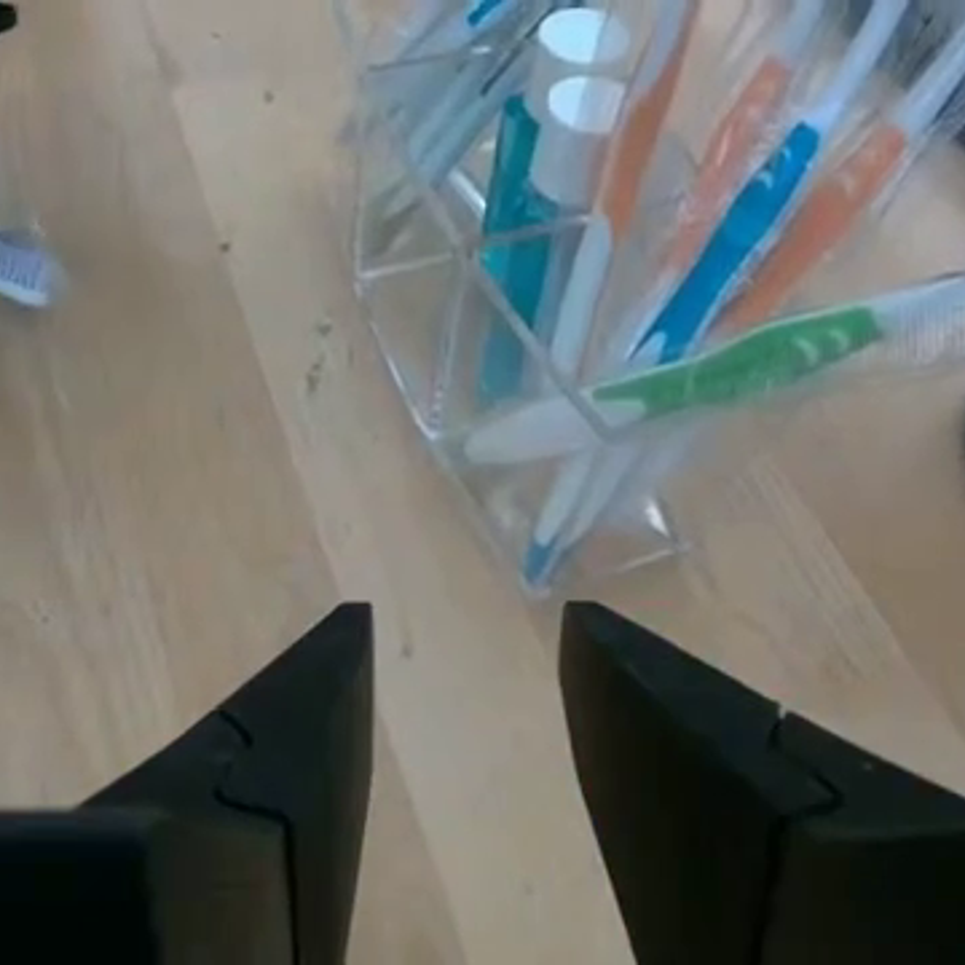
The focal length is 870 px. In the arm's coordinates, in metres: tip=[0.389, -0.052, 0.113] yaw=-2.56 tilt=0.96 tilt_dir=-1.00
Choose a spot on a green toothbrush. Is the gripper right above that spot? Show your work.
Green toothbrush: at (958, 317)
Spot straight below the gripper: (420, 838)
Gap right in the image ≈ 0.082 m
Gap up in the image ≈ 0.056 m
Image right, in the arm's axes = (cos(yaw), sin(yaw)) = (cos(-2.56), sin(-2.56)) = (-0.836, -0.549)
Image up, in the arm's axes = (-sin(yaw), cos(yaw)) = (0.549, -0.836)
Move = gap right · image right + gap up · image up = 0.082 · (-0.836, -0.549) + 0.056 · (0.549, -0.836) = (-0.038, -0.092) m
Goal = tip + move = (0.389, -0.052) + (-0.038, -0.092) = (0.351, -0.144) m
Distance to move = √((-0.038)² + (-0.092)²) = 0.100 m
Lined up (within 0.02 m)? 0.100 ≥ 0.02, so no
